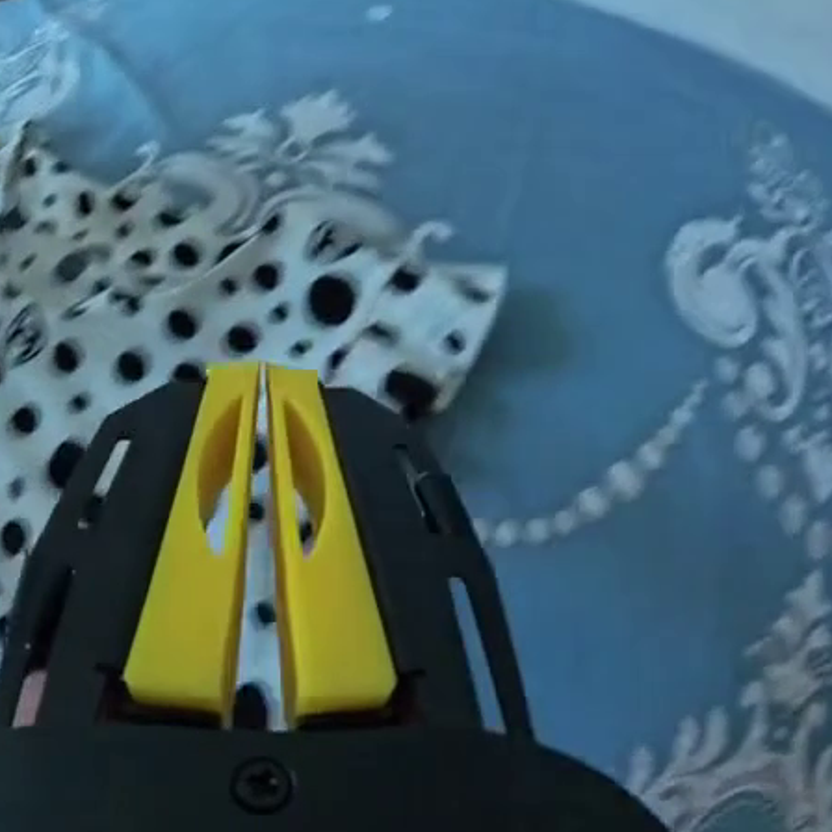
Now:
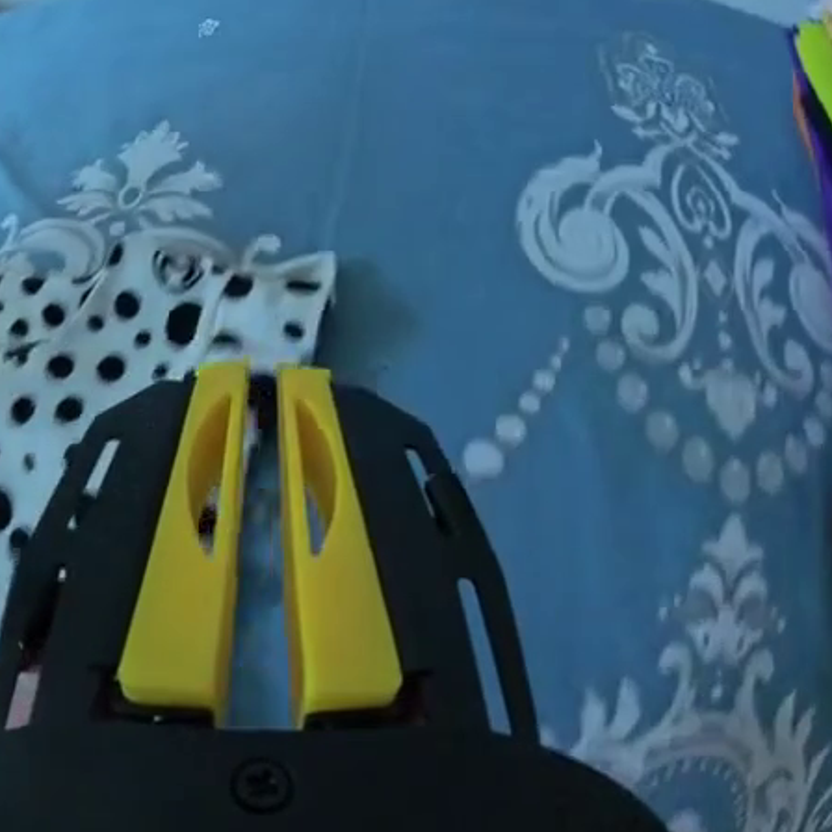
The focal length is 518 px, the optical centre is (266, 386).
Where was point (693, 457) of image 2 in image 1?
[789, 512]
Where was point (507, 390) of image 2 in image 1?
[650, 421]
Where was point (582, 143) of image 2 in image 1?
[723, 209]
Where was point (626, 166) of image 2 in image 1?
[756, 239]
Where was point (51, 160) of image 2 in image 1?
[202, 99]
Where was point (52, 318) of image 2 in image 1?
[183, 259]
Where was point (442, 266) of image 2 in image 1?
[600, 291]
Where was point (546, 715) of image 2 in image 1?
[645, 734]
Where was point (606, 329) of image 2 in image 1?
[732, 381]
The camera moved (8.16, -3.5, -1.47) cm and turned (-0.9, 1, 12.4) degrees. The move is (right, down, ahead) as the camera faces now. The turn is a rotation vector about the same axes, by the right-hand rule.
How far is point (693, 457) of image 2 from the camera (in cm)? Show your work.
In image 1: (789, 512)
Lens distortion: too large to triangulate
Depth by eye ≈ 22.8 cm
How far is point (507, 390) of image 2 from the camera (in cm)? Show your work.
In image 1: (650, 421)
Lens distortion: too large to triangulate
Depth by eye ≈ 27.2 cm
